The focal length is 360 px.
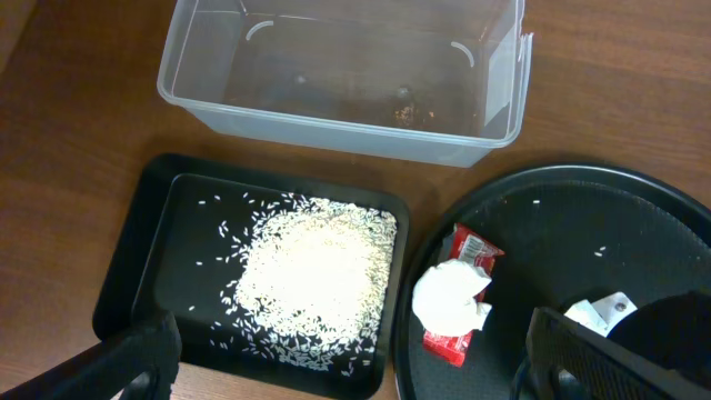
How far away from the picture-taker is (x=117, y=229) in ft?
1.268

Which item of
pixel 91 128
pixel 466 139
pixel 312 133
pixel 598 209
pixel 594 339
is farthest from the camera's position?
pixel 91 128

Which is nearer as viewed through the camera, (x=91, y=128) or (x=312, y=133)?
(x=312, y=133)

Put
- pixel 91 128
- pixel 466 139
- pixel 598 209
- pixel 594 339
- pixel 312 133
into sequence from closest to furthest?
pixel 594 339 < pixel 466 139 < pixel 312 133 < pixel 598 209 < pixel 91 128

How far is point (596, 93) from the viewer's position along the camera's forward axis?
1.337ft

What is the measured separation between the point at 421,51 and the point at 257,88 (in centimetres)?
19.8

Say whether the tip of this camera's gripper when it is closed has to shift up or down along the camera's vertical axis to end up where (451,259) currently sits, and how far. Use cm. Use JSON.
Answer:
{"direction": "down", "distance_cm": 2.3}

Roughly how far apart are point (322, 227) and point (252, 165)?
10.7cm

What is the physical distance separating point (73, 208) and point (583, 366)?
1.580 ft

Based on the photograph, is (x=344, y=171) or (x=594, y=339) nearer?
(x=594, y=339)

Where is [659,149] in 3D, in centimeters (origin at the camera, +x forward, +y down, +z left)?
(39.0, -5.6, -33.1)

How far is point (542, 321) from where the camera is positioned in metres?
0.089

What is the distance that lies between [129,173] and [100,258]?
9.5 cm

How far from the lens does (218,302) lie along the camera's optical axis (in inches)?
14.37

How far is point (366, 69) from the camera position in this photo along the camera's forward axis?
421 mm

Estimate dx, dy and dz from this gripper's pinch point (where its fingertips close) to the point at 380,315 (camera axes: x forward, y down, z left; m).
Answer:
(0.260, 0.079, -0.025)

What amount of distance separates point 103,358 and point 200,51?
14.26 inches

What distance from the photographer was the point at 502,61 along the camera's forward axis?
348 mm

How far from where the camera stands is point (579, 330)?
0.077 metres

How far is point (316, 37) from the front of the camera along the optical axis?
0.433m

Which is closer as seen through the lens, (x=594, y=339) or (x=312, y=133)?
(x=594, y=339)

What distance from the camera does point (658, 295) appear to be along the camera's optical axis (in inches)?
13.86

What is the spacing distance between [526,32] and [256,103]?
33.2 centimetres

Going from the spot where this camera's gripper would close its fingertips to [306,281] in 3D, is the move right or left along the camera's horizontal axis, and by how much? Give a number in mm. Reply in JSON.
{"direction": "left", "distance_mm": 50}

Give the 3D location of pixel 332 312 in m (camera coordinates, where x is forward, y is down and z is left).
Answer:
(0.358, 0.111, 0.024)

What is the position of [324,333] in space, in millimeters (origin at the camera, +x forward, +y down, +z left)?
(354, 131, 31)

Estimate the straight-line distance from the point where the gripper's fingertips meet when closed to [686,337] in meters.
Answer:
0.162
